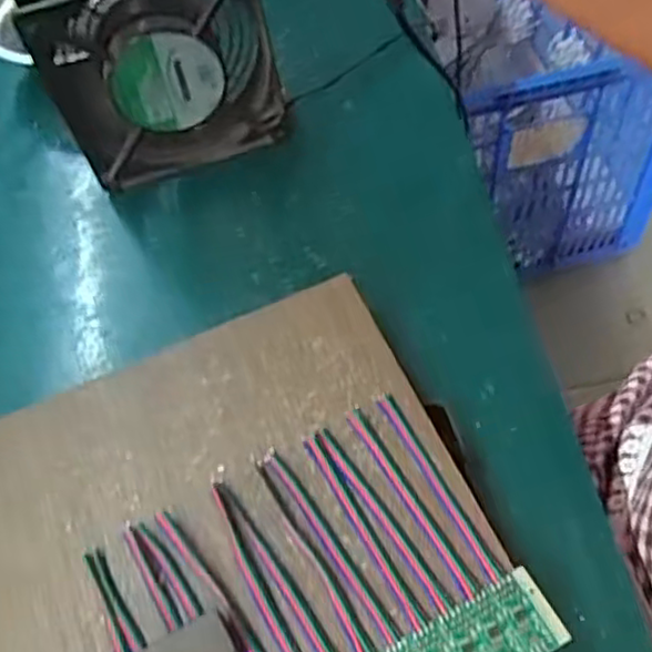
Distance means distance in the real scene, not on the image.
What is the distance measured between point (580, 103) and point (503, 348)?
692 mm

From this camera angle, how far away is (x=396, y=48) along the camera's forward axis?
1.698ft

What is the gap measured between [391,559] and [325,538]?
29 mm

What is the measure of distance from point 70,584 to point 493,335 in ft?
0.772

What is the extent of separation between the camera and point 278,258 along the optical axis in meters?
0.446

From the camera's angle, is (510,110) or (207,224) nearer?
(207,224)

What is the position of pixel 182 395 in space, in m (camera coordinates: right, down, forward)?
(-0.066, 0.033, 0.359)

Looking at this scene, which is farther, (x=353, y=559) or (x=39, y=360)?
(x=39, y=360)

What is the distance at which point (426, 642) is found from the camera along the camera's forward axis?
0.282 m

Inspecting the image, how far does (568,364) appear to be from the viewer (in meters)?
1.141

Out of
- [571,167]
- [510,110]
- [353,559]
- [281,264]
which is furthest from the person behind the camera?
[571,167]

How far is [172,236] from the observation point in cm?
47.6

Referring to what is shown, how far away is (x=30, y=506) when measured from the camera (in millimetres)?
338

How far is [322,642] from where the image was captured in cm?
28.9

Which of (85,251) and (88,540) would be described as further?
(85,251)

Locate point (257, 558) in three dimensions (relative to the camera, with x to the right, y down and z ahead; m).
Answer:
(-0.028, 0.097, 0.312)

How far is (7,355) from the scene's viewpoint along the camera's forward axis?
1.409 ft

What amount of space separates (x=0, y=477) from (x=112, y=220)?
0.187 metres

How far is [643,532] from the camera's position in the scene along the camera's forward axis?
35.7 cm

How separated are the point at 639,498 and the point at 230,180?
0.302m

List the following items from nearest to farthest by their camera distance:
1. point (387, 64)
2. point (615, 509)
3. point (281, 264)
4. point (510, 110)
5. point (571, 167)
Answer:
point (615, 509), point (281, 264), point (387, 64), point (510, 110), point (571, 167)

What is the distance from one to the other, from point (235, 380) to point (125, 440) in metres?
0.056

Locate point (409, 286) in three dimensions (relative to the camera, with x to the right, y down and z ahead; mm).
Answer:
(46, -21, 417)
